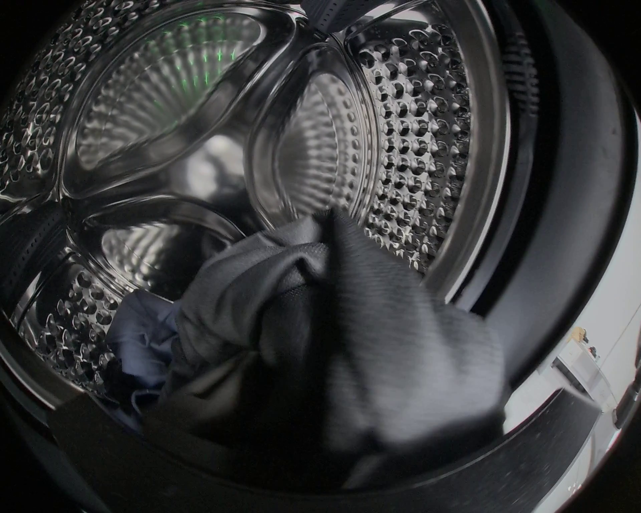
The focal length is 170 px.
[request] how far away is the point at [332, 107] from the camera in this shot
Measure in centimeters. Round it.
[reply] 22 centimeters
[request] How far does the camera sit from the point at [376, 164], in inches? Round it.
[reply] 10 inches
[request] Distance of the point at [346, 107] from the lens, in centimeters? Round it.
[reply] 22 centimeters
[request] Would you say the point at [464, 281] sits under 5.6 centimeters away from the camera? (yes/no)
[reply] no
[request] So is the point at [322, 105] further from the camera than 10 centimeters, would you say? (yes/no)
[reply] yes
